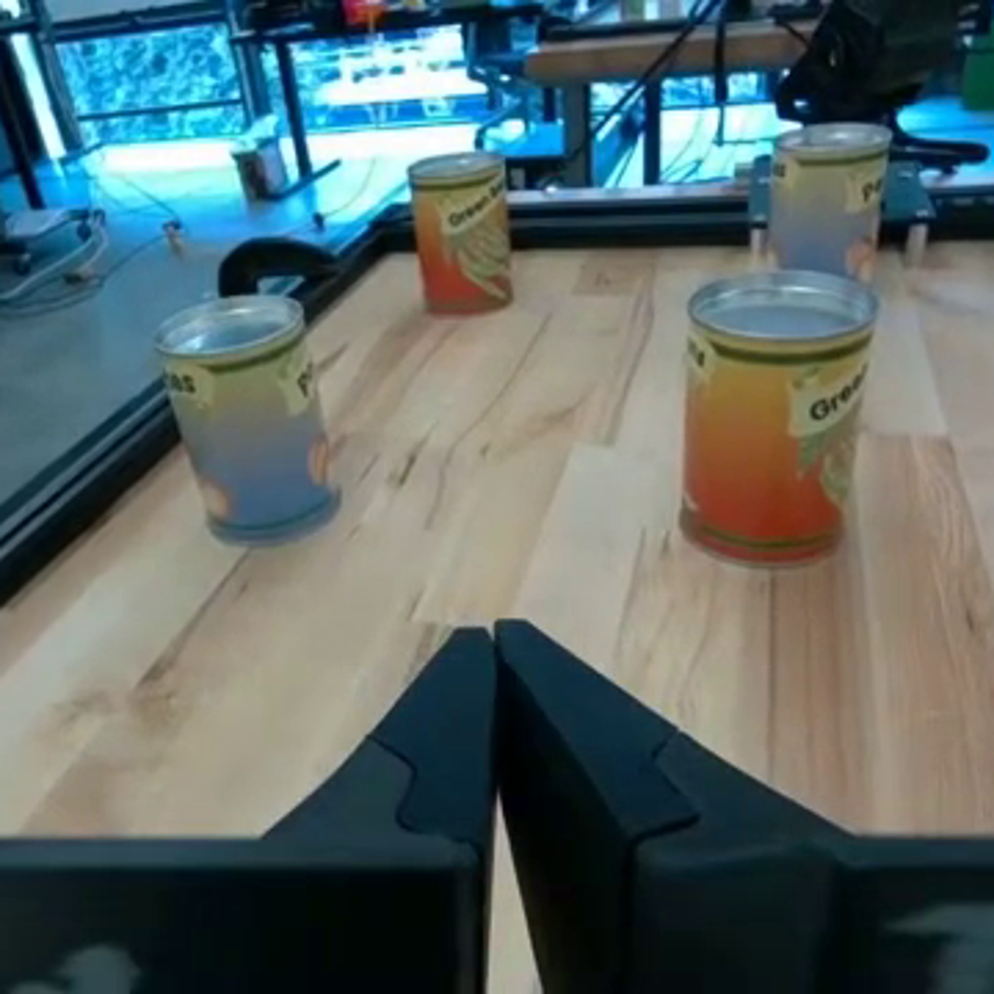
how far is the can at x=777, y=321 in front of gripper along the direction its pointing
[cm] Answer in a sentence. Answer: The along-axis distance from the fingertips to the can at x=777, y=321 works out to 23 centimetres.
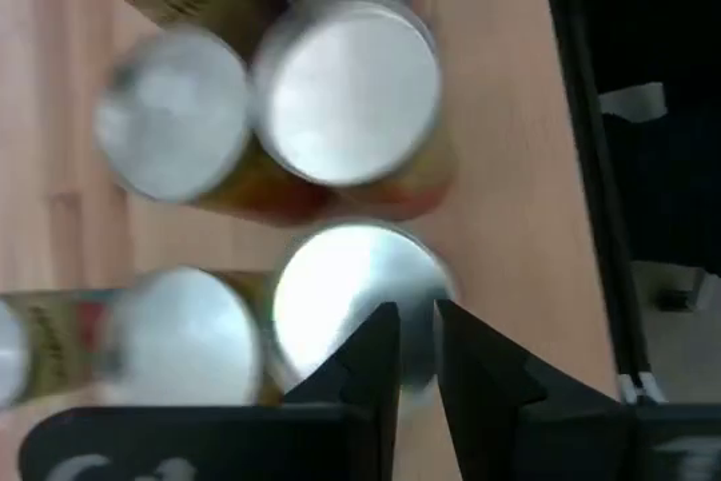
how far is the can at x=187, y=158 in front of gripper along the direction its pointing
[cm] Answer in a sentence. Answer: The along-axis distance from the fingertips to the can at x=187, y=158 works out to 6 centimetres.
